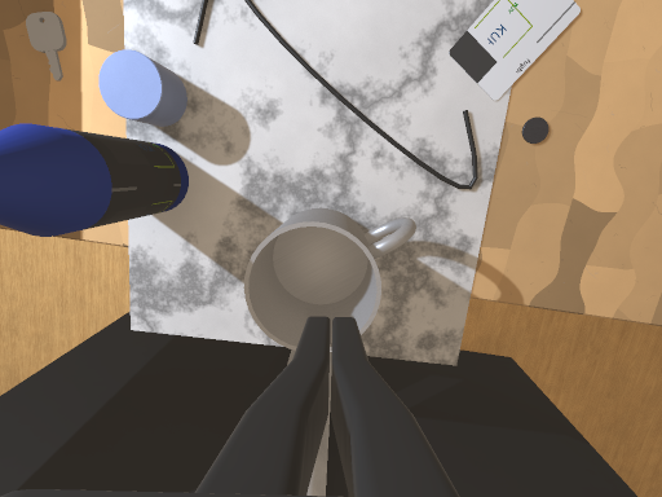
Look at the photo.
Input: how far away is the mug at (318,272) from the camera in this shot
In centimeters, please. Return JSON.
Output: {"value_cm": 30.9}
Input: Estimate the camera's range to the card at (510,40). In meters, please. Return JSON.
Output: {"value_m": 0.269}
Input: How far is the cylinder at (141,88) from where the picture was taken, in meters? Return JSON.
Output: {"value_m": 0.247}
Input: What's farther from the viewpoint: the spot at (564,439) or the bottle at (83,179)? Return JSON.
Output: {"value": "spot at (564,439)"}
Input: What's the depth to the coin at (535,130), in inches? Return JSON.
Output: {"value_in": 11.1}
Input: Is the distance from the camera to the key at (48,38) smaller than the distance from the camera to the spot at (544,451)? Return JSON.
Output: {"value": true}
